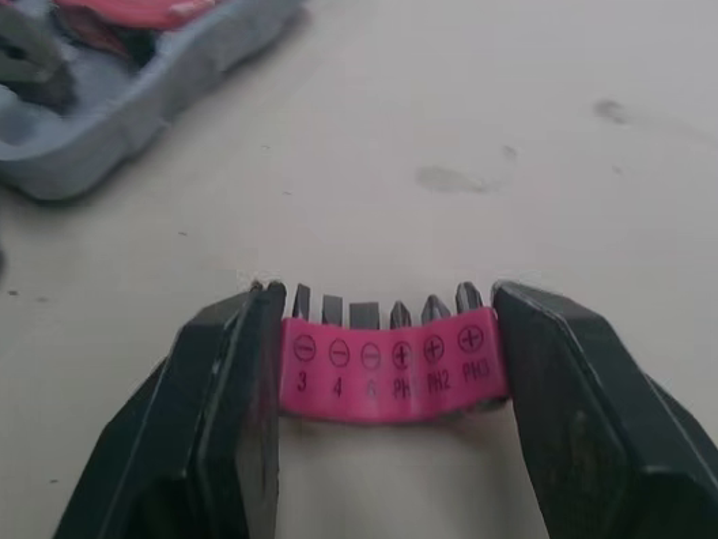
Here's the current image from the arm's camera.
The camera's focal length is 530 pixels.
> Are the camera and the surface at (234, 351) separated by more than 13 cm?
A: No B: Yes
A: No
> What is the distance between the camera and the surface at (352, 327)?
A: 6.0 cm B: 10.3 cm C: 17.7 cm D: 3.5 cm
B: 10.3 cm
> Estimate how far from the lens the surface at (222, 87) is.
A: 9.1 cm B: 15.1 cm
B: 15.1 cm
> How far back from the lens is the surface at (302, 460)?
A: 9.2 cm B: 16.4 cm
A: 9.2 cm
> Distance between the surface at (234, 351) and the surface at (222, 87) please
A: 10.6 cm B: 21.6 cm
A: 10.6 cm
